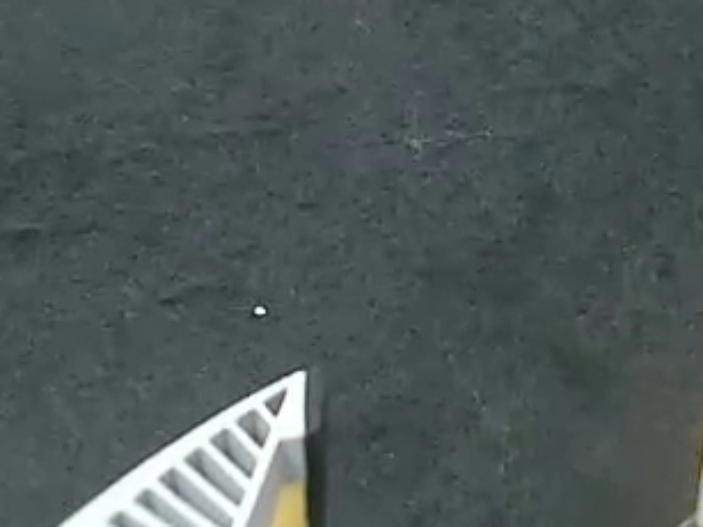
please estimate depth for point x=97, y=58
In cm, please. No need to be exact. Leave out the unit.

22

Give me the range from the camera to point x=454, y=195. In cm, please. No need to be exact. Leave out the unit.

22

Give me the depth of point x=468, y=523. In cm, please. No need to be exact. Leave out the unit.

19

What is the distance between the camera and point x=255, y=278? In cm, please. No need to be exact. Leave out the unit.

20

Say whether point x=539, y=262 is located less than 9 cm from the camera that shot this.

No.

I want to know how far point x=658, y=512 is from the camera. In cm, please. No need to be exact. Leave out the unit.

19

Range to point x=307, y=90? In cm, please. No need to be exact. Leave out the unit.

22

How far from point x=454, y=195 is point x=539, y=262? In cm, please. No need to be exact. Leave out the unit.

2

